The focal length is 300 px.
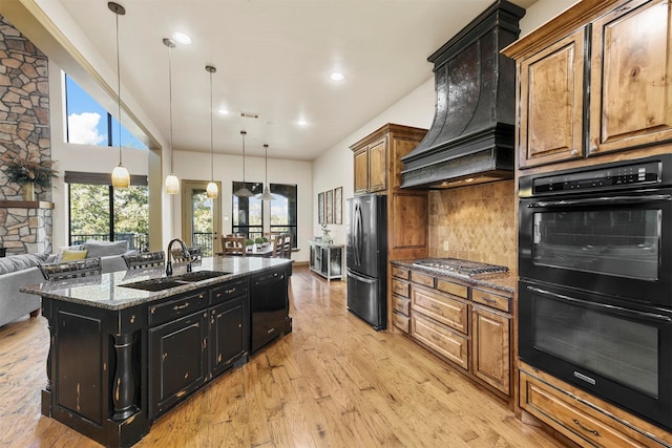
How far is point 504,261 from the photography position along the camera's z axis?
9.40 feet

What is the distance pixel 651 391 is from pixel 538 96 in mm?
1739

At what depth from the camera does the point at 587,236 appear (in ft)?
5.54

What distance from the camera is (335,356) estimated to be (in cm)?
304

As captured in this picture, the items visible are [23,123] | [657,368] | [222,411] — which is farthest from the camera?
[23,123]

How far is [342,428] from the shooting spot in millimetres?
1987

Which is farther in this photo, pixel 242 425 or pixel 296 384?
pixel 296 384

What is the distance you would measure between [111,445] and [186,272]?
4.25 feet

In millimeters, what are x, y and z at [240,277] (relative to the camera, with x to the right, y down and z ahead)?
(-888, 500, 2762)

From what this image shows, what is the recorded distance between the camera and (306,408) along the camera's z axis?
7.22ft

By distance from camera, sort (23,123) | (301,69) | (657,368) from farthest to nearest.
1. (23,123)
2. (301,69)
3. (657,368)

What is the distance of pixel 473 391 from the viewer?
7.91 ft

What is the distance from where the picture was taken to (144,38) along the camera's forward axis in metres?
3.00

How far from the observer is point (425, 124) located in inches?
155

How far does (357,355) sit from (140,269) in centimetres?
231

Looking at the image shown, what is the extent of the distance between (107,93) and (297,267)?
6.02m

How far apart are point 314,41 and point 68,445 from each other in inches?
149

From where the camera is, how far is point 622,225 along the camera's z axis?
1.55 meters

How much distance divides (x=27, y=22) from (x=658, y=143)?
4082mm

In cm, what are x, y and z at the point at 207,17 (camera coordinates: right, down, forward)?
(-118, -189, 271)

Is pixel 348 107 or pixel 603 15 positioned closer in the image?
pixel 603 15

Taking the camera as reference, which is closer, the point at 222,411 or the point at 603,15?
the point at 603,15

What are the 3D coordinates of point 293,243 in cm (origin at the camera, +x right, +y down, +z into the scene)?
(-128, 60, 890)
